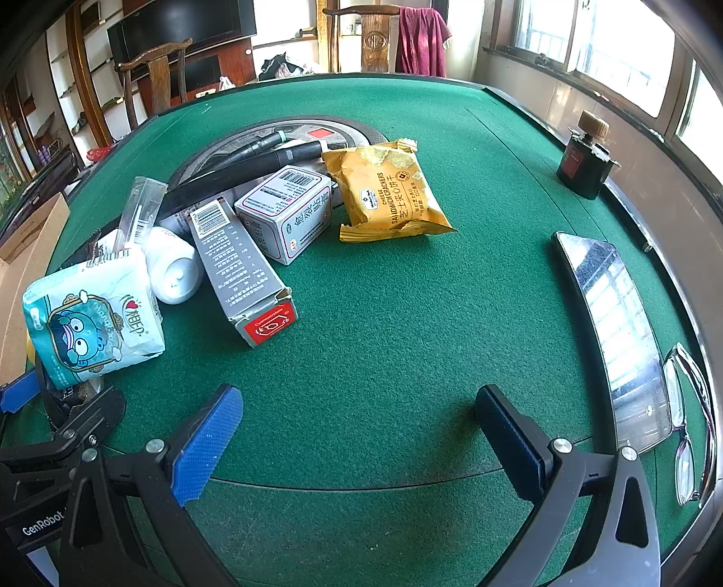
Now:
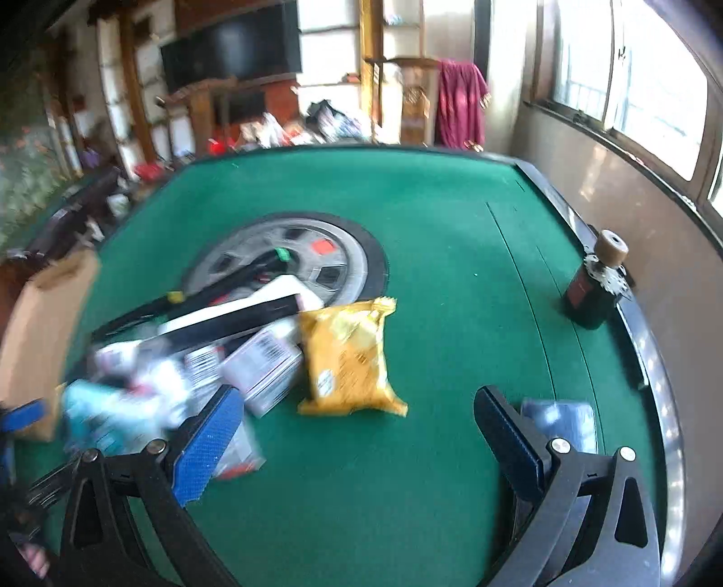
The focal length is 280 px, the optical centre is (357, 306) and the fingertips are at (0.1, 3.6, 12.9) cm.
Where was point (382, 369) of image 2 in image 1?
[425, 183]
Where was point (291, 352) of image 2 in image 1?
[322, 177]
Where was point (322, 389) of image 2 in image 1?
[367, 201]
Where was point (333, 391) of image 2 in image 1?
[378, 206]
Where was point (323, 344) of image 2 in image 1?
[357, 167]
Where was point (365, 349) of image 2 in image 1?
[403, 167]
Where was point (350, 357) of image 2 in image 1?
[389, 175]
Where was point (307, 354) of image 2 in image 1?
[339, 181]
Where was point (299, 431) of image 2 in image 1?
[340, 265]
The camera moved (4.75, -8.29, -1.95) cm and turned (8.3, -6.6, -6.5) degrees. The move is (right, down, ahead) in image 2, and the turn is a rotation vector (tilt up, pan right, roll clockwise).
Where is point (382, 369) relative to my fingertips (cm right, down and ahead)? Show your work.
In image 1: (425, 183)
Lens distortion: too large to triangulate
Depth by eye ~ 17.0 cm
Right of the camera = (x - centre x) * depth / focal length = (382 - 357) * 17.0 / 280 = 1.5 cm
Down from the camera = (y - centre y) * depth / focal length = (369 - 306) * 17.0 / 280 = 3.8 cm
From the fingertips = (right, down, depth) - fingertips = (1.5, 3.8, 17.0) - (0.1, 3.6, 12.9) = (1.4, 0.2, 4.1) cm
Would the fingertips close on that exact spot? no
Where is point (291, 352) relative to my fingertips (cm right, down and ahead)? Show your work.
In image 1: (322, 177)
Lens distortion: too large to triangulate
Depth by eye ~ 17.7 cm
Right of the camera ~ -4.3 cm
Down from the camera ~ 3.0 cm
From the fingertips = (right, down, depth) - fingertips = (-4.3, 3.0, 17.7) - (0.1, 3.6, 12.9) = (-4.4, -0.6, 4.8) cm
Would the fingertips close on that exact spot? no
